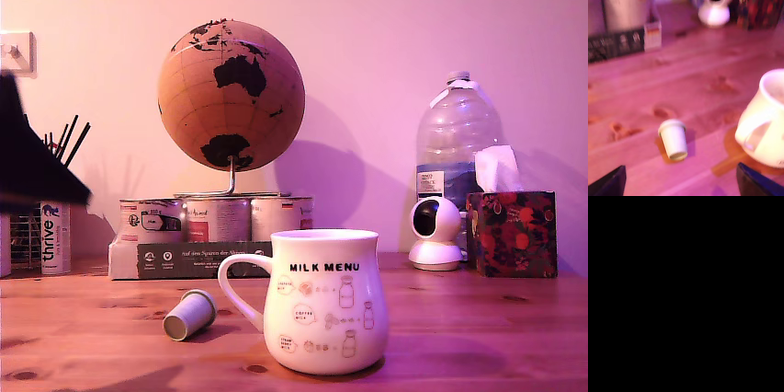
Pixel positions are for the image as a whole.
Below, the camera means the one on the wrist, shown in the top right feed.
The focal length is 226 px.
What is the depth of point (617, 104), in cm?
33.9
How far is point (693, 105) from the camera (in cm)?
34.7
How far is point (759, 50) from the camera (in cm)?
48.7
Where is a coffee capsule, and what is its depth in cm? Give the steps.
Position in the image: (673, 139)
Opposite edges: (670, 119), (674, 160)
Size in pixels = sqrt((674 - 670)^2 + (160 - 119)^2) = 41 px
Physical size ≈ 5.0 cm
Distance from the camera = focal length * physical size / size in pixels = 226 * 5.0 / 41 = 27.6 cm
